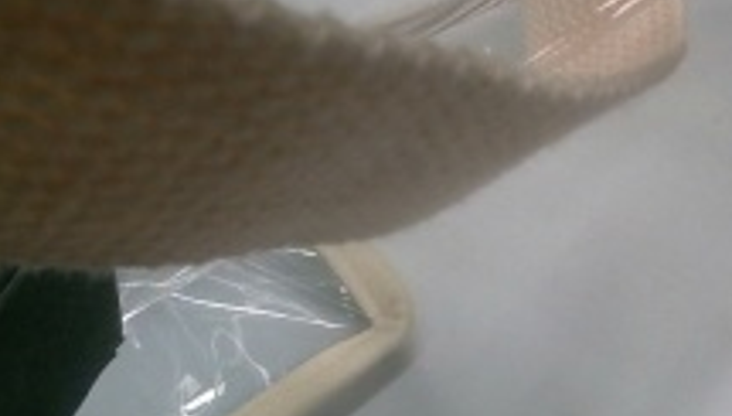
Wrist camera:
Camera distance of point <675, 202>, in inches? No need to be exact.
9 inches.
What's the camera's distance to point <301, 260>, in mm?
180 millimetres.
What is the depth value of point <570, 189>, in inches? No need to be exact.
9 inches.
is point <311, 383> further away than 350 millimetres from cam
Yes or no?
No.
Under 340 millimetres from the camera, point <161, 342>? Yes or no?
Yes.
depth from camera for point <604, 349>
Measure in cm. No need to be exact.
18 centimetres.
